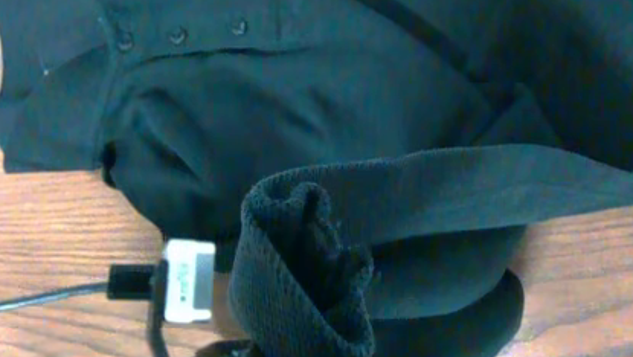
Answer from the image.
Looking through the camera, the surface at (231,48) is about 0.334 meters away.
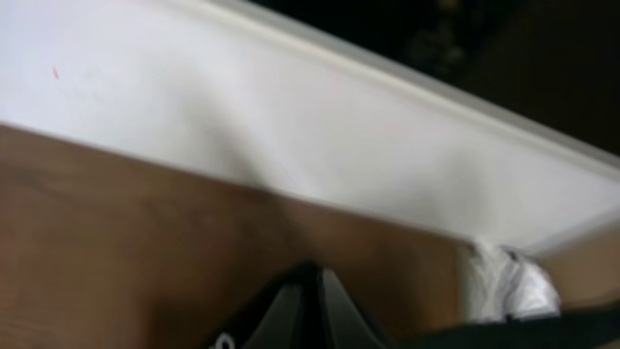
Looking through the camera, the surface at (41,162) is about 0.585 meters away.
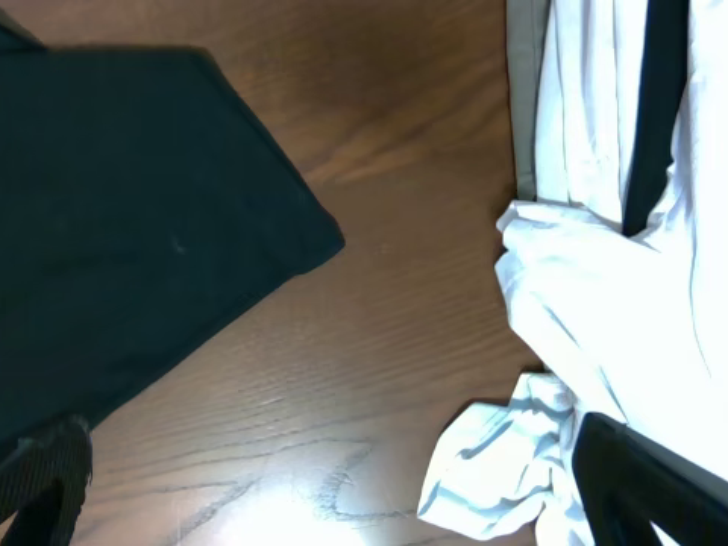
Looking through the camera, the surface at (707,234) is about 0.300 meters away.
